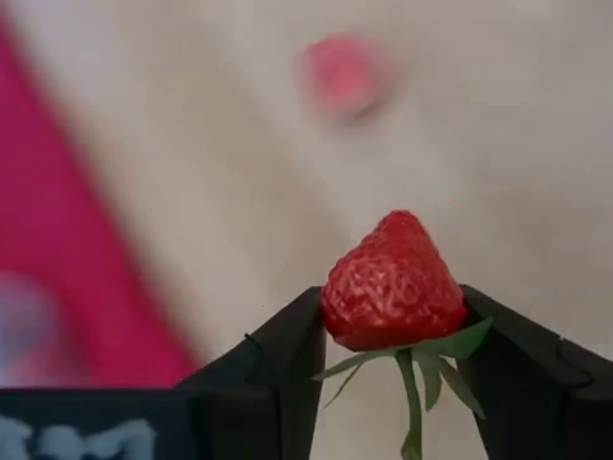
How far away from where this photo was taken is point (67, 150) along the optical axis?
229 mm

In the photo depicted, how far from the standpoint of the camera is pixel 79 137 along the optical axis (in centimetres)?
23.3

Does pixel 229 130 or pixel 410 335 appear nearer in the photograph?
pixel 410 335

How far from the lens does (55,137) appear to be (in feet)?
0.760

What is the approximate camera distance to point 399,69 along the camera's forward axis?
158 millimetres

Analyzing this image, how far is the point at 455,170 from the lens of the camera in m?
0.150

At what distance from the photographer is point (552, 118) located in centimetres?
13.5

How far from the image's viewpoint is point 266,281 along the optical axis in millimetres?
187

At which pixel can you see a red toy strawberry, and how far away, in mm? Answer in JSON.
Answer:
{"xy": [393, 284], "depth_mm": 83}

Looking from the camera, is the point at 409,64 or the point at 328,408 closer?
the point at 409,64

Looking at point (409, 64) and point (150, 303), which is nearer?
point (409, 64)

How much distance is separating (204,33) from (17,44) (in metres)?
0.127

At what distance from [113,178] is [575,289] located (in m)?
0.217

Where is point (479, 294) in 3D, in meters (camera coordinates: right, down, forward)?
(0.041, 0.015, 0.095)

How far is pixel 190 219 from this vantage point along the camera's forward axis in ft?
0.667

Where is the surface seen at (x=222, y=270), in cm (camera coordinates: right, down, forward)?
(-3.8, 1.9, 19.7)

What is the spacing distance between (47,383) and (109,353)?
2.8cm

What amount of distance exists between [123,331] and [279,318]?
159mm
